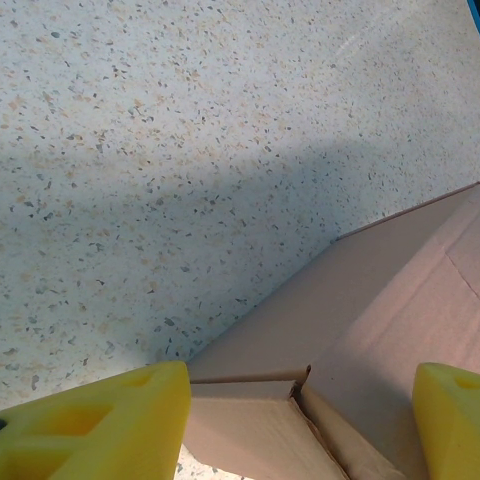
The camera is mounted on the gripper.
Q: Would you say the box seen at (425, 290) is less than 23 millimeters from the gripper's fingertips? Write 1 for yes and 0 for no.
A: 0
